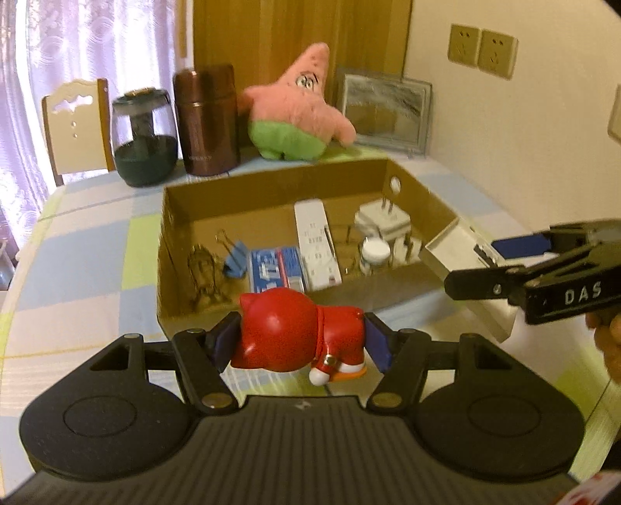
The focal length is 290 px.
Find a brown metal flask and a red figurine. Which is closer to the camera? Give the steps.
Brown metal flask: pixel (205, 100), depth ≈ 41.1 cm
Red figurine: pixel (287, 332), depth ≈ 12.7 cm
Compare the depths: 12.7 < 41.1
Closer: red figurine
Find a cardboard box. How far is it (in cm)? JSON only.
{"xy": [251, 206], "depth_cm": 39.9}
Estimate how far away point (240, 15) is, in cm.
40.7
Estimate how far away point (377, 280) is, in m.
0.24
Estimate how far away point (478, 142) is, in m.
0.49
